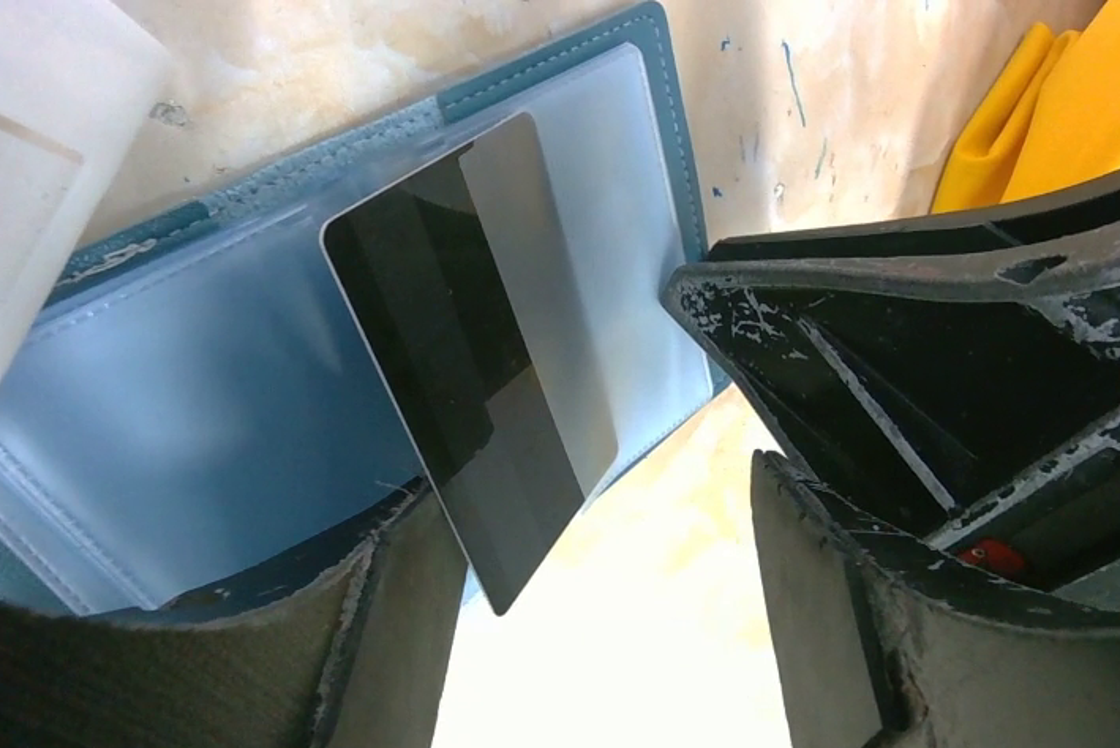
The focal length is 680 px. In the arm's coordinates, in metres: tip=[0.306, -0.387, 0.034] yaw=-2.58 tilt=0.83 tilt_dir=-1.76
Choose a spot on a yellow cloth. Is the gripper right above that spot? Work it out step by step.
Yellow cloth: at (1111, 90)
Going straight down, the gripper lands at: (575, 449)
Offset right in the image ≈ 0.178 m
Offset up in the image ≈ 0.086 m
Image right, in the arm's axes = (cos(yaw), sin(yaw)) = (cos(-2.58), sin(-2.58)) = (-0.846, -0.533)
Image up, in the arm's axes = (-sin(yaw), cos(yaw)) = (0.533, -0.846)
Move = offset right × image right + offset up × image up = 0.178 × (-0.846, -0.533) + 0.086 × (0.533, -0.846) = (-0.105, -0.168) m
New position = tip + move = (0.306, -0.387) + (-0.105, -0.168) = (0.201, -0.555) m
Distance to move = √((-0.105)² + (-0.168)²) = 0.198 m
Lined up (within 0.02 m)? 0.198 ≥ 0.02, so no
